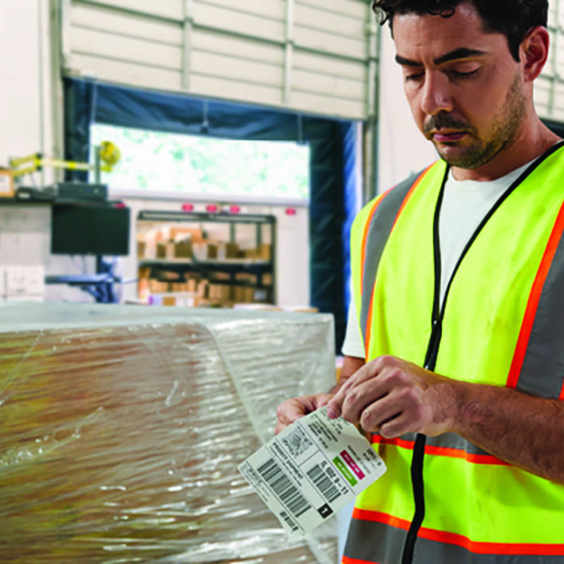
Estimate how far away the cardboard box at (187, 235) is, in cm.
659.0
